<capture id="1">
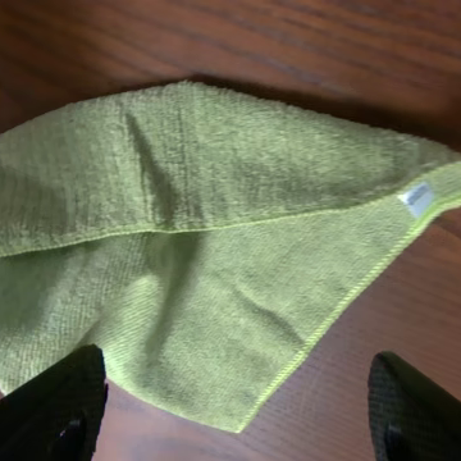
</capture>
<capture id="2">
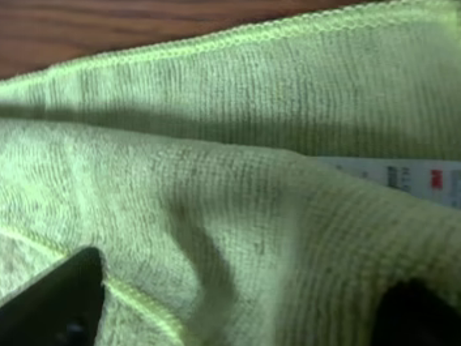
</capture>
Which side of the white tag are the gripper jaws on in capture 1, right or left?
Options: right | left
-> left
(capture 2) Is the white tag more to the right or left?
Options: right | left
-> right
